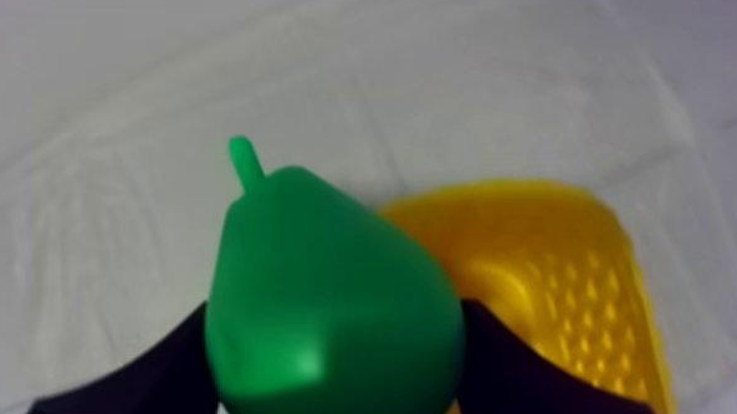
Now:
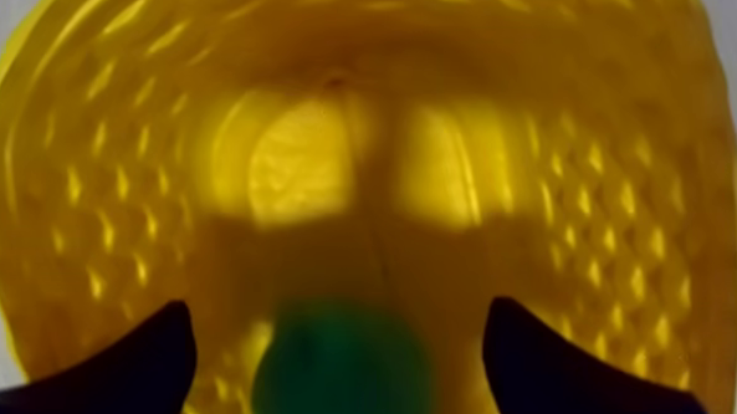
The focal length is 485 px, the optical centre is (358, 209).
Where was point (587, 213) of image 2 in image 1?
[586, 354]
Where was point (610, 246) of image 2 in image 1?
[601, 372]
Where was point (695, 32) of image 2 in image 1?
[626, 253]
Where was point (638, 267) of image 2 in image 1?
[617, 381]
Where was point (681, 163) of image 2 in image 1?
[629, 320]
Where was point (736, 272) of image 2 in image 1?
[660, 373]
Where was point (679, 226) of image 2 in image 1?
[633, 354]
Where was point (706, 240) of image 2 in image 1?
[646, 359]
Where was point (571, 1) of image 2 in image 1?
[564, 236]
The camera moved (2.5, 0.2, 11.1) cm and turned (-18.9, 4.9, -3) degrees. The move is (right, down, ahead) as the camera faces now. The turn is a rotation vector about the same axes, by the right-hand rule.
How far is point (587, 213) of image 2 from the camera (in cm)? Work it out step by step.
Match in image 1: (586, 354)
Lens distortion: too large to triangulate
Estimated depth ≈ 15.6 cm
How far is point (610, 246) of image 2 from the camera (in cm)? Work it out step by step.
Match in image 1: (601, 372)
Lens distortion: too large to triangulate
Estimated depth ≈ 14.6 cm
